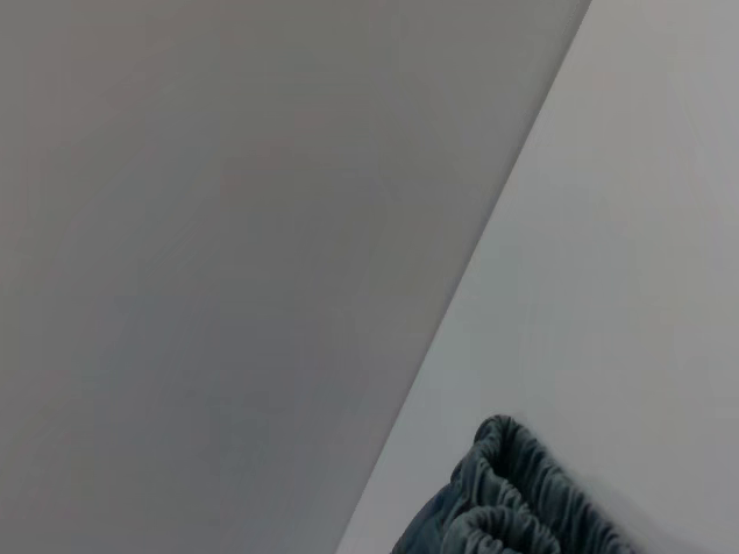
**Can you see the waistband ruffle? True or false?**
True.

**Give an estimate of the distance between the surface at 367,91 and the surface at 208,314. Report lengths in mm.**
145 mm.

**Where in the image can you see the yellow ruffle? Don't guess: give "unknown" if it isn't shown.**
unknown

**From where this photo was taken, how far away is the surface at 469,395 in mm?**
364 mm.

